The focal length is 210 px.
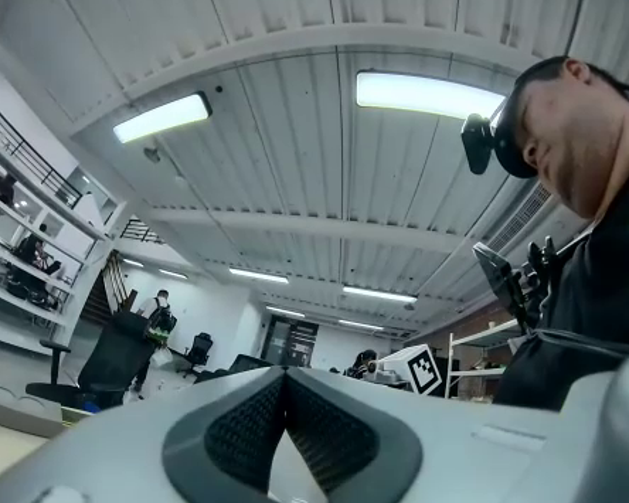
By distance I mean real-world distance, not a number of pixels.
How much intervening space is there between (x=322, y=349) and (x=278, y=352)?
112.1 centimetres

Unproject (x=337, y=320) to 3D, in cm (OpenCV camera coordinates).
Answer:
(60.4, 171.9, 518.3)

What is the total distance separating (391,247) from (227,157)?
2.365m

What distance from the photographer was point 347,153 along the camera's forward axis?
1.837 m

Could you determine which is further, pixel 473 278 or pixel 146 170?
pixel 473 278

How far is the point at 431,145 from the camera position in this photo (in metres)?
1.576

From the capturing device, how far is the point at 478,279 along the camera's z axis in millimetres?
3133

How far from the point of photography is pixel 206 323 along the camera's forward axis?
4634mm

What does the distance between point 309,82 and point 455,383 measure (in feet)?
12.835

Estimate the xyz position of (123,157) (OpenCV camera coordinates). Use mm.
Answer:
(-2609, -1370, 2170)

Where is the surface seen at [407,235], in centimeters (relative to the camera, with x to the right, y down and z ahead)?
(110.1, -18.8, 248.6)

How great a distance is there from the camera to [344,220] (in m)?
2.652

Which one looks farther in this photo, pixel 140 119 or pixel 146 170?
pixel 146 170

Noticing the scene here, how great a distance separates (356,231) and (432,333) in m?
3.914

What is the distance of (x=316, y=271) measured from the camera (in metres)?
4.171

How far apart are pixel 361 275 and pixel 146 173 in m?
3.922

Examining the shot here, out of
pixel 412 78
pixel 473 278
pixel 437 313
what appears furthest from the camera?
pixel 437 313

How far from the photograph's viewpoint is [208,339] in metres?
4.586

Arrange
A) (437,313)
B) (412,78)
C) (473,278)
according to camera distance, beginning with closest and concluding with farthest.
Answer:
(412,78)
(473,278)
(437,313)

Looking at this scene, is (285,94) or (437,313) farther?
(437,313)

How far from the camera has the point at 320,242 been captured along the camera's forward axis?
3242 millimetres

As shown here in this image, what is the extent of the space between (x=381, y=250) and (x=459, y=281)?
159.9 centimetres

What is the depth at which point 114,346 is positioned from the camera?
41.57 inches
